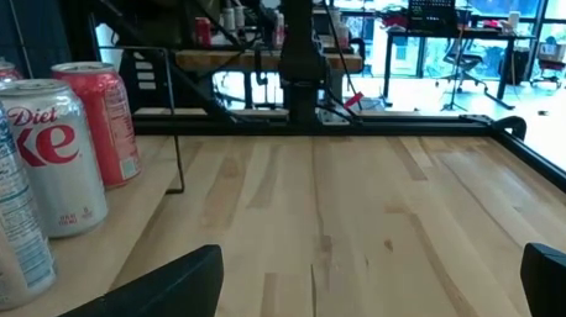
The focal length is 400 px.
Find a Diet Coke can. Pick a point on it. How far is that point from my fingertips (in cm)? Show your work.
Where the fingertips would meet: at (377, 268), depth: about 10.9 cm
Diet Coke can: at (45, 112), depth: about 29.0 cm
Ahead = object depth - fingertip depth = 29.0 - 10.9 = 18.1 cm
Right of the fingertips: about -22.5 cm
Down from the fingertips: about -8.3 cm
Straight-line distance = sqrt(ahead^2 + right^2 + down^2) = sqrt(18.1^2 + (-22.5)^2 + (-8.3)^2) = 30.0 cm
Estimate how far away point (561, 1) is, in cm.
360.4
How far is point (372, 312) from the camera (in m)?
0.344
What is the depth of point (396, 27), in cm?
349.3
